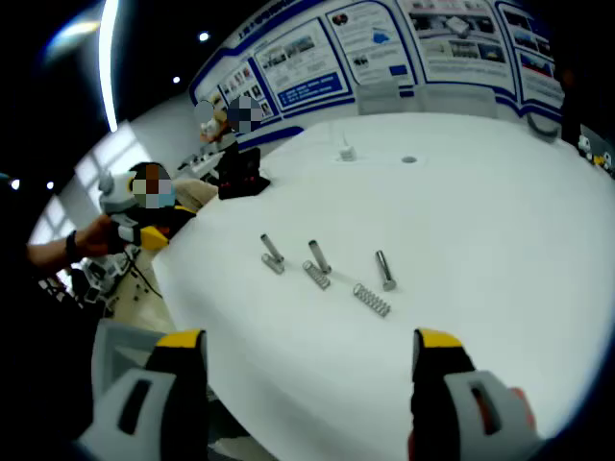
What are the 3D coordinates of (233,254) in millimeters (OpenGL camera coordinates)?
(-163, -34, -406)

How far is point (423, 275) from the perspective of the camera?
22.2 cm

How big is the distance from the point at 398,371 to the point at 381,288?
10.5cm

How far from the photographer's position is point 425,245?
252 mm

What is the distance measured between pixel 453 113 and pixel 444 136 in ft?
1.327

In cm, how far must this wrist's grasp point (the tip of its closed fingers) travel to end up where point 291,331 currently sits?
12.6

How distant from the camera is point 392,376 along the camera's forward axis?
0.154 m

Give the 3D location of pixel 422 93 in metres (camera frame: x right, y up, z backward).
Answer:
(0.541, 0.699, -0.678)

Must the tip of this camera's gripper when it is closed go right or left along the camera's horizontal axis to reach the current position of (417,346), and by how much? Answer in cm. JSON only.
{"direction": "right", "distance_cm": 5.3}

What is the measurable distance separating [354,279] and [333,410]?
0.546ft

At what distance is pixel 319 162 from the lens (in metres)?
0.595

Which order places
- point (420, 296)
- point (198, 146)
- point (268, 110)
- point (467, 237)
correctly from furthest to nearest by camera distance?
point (198, 146), point (268, 110), point (467, 237), point (420, 296)

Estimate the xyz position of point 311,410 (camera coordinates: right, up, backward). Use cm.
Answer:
(0.1, -17.9, -15.2)

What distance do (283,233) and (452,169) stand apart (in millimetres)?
394

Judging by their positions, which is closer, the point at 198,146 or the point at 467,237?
the point at 467,237

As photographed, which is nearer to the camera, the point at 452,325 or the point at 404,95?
the point at 452,325

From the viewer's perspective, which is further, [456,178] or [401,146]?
[401,146]

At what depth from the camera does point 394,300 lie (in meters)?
0.216

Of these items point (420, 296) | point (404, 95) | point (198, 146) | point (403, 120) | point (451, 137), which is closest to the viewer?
point (420, 296)

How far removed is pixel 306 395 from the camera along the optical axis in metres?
0.168

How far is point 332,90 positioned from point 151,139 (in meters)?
3.736

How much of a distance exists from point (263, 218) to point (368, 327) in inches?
13.68

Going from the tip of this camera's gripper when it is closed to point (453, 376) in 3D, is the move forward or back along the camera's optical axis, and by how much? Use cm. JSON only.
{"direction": "back", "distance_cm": 7.3}

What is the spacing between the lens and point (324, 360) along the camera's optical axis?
0.633 feet

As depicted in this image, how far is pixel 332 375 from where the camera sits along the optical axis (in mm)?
178

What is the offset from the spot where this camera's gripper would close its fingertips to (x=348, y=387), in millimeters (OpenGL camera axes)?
(34, -91, -36)

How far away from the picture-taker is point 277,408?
16.2 centimetres
